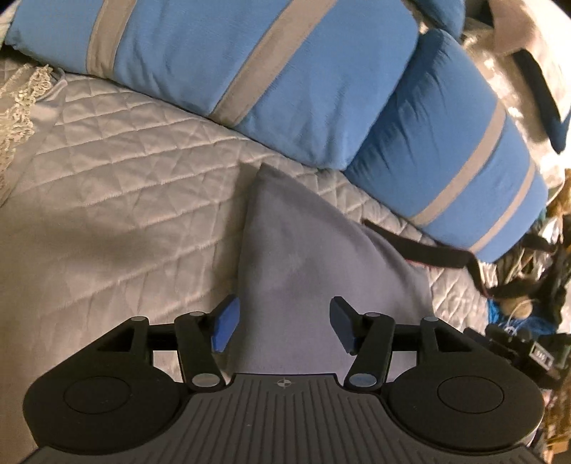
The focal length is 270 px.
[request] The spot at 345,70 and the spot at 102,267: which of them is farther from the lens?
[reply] The spot at 345,70.
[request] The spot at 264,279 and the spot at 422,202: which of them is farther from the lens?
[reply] The spot at 422,202.
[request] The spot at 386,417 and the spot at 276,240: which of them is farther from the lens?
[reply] The spot at 276,240.
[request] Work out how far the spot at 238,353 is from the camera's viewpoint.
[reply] 0.20 metres.
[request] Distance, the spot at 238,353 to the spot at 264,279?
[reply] 0.07 metres.
